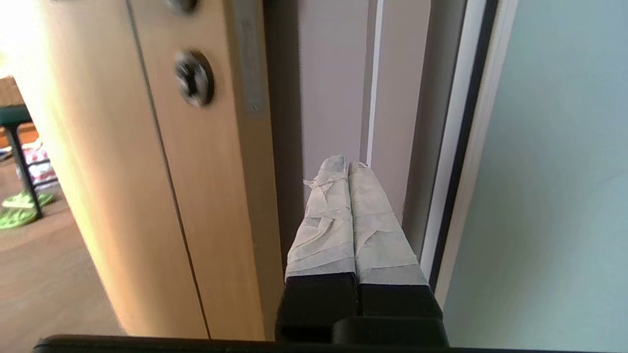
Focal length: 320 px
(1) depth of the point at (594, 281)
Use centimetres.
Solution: Estimated at 28.6 cm.
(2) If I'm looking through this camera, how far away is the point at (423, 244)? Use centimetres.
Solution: Approximately 40.1 cm.
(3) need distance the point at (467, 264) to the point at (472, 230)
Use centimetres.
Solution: My estimate is 4.4 cm.
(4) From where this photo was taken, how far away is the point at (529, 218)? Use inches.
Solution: It's 12.2 in away.
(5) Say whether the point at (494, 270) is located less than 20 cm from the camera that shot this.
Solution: No.
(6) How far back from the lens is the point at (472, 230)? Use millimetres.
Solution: I'd estimate 350 mm.
